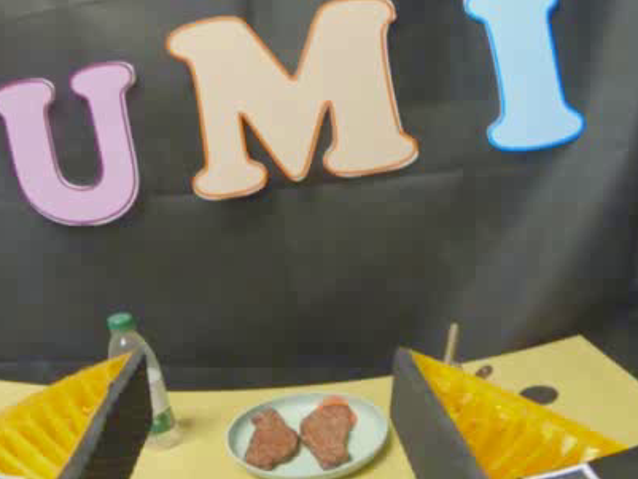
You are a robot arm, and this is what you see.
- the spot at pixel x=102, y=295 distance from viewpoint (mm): 851
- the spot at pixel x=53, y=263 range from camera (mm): 839
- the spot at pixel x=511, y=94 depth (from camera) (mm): 741
